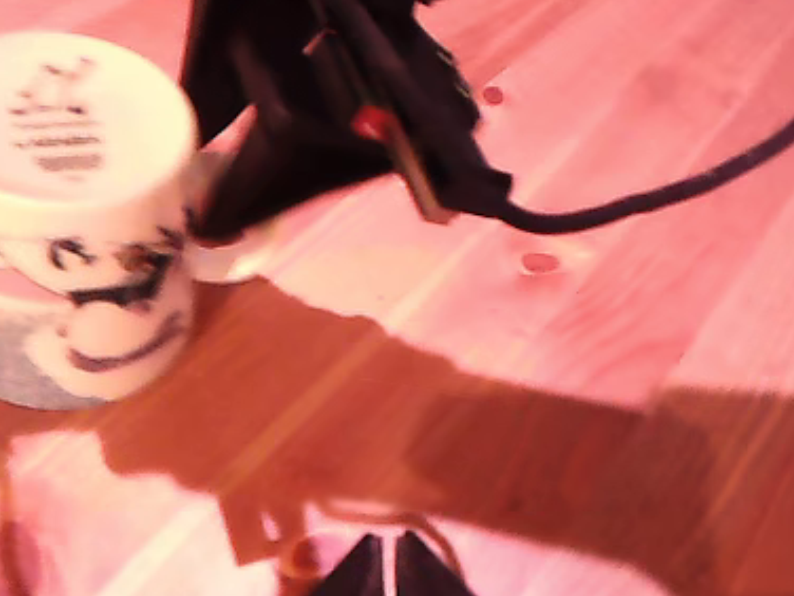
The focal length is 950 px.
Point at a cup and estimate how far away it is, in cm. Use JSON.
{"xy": [58, 227], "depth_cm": 24.1}
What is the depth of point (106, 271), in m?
0.256
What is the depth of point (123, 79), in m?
0.270
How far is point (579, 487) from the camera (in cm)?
32.0
